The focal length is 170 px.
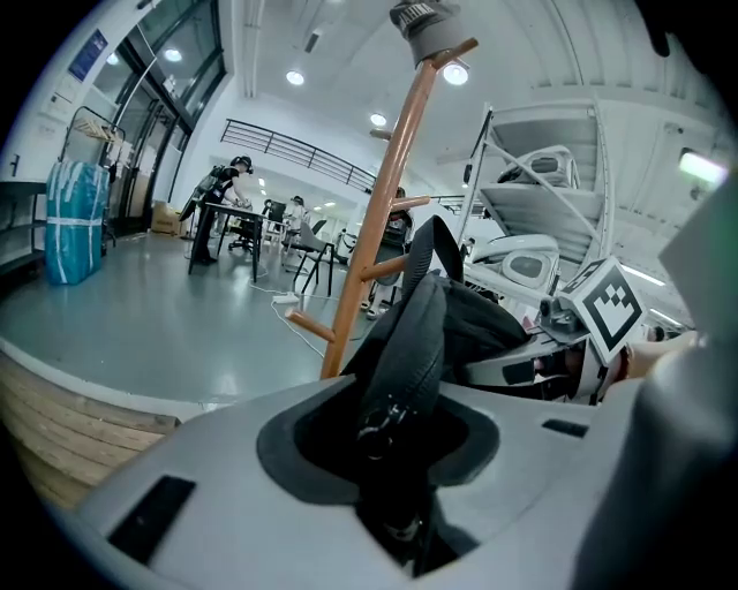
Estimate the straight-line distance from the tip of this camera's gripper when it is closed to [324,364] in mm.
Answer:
200

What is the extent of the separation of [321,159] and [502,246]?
6.18 metres

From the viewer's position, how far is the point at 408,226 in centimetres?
148.4

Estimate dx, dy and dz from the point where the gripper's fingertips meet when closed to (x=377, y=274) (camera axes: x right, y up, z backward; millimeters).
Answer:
(0, 75, -107)

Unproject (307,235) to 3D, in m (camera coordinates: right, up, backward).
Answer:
(-0.722, 0.632, -1.840)

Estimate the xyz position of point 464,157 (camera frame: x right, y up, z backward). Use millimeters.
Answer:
(2953, 4297, -4329)

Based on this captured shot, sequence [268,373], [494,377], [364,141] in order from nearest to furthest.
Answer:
[494,377]
[268,373]
[364,141]

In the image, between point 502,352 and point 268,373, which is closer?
point 502,352

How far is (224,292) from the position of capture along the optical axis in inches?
50.52

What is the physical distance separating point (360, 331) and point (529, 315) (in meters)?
2.40

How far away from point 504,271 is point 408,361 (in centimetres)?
72.1

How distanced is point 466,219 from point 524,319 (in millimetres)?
2183

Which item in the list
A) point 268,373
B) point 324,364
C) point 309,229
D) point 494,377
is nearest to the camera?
point 494,377

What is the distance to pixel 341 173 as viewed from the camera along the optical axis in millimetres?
5179

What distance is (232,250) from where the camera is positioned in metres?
2.72

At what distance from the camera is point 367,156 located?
17.189 feet

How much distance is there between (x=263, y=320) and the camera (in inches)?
43.80

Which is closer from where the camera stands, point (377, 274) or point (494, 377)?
point (494, 377)

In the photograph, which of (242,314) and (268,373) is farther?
(242,314)

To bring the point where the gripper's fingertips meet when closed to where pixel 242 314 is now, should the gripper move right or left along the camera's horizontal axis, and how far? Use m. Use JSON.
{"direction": "left", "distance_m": 0.947}

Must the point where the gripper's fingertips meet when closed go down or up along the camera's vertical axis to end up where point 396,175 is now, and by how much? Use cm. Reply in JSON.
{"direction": "up", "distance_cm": 21.0}

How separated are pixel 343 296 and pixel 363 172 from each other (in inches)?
264.12

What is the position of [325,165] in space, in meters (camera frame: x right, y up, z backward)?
(-1.493, 4.142, -4.854)

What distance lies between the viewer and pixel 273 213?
3.45 m

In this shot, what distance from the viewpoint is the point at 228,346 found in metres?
0.77

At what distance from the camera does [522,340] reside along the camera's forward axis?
137 millimetres

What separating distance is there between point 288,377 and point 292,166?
599.5cm
